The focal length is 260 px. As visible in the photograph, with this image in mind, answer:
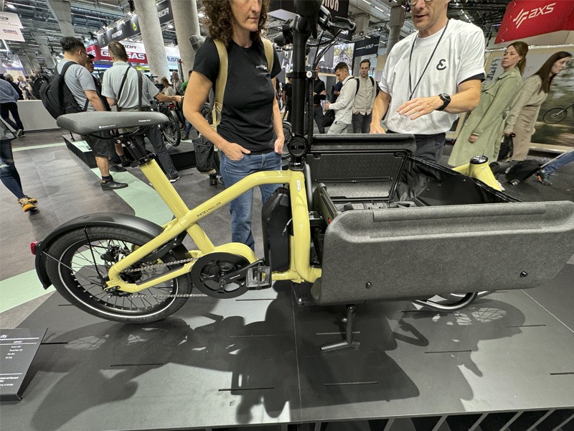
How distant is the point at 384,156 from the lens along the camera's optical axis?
165cm

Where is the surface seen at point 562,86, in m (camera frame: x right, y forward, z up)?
(5.96, 5.68, 2.78)

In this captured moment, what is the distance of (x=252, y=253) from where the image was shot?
4.59 feet

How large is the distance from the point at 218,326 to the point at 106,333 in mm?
614

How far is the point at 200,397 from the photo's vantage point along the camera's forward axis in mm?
1182

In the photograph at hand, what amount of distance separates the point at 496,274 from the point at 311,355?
2.94 feet

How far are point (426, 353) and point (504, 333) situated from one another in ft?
1.63

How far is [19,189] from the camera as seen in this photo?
2838 mm

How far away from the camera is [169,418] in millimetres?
1106

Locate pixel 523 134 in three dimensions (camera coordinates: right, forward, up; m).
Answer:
(3.72, 4.14, 1.27)

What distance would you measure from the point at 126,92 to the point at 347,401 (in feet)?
12.6

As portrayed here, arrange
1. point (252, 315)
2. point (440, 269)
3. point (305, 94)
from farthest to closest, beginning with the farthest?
point (252, 315) > point (305, 94) > point (440, 269)

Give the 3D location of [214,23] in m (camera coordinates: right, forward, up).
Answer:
(-0.32, 1.14, 0.83)

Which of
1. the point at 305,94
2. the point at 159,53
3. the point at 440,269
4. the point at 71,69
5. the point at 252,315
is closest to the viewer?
the point at 440,269

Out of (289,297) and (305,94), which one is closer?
(305,94)

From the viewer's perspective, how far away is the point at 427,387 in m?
1.21

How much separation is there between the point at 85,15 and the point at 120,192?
18.5m

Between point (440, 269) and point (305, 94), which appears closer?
point (440, 269)

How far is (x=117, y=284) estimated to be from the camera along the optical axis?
1375 millimetres

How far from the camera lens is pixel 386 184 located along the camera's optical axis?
1.76 m

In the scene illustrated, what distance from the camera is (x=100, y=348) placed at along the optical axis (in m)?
1.38

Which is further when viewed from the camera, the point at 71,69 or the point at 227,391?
the point at 71,69

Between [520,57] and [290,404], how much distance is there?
13.4ft
